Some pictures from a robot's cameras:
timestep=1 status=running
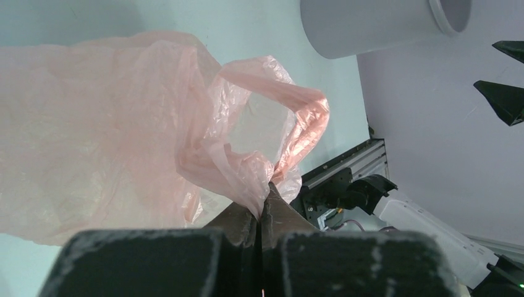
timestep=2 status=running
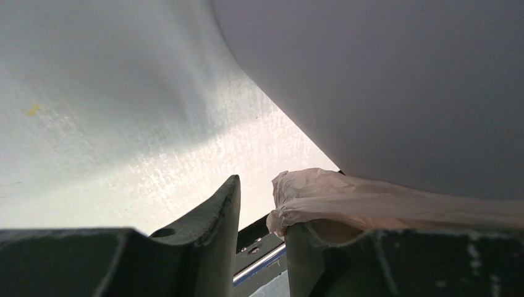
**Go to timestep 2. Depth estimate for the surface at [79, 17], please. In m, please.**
Approx. 0.093 m.

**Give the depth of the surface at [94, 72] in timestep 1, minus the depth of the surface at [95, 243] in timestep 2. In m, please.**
0.290 m.

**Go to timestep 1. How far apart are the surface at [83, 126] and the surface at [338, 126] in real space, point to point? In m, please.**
Approx. 0.568 m.

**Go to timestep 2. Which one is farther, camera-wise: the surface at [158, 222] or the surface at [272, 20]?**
The surface at [158, 222].

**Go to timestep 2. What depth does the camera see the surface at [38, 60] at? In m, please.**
Approx. 0.093 m.

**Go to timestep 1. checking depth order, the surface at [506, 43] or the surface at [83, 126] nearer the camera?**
The surface at [83, 126].

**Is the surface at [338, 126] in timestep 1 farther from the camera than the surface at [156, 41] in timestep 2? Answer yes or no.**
Yes.

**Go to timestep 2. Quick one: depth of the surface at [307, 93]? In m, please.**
Approx. 0.099 m.

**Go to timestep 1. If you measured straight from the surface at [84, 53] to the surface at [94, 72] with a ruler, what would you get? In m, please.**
Approx. 0.036 m.

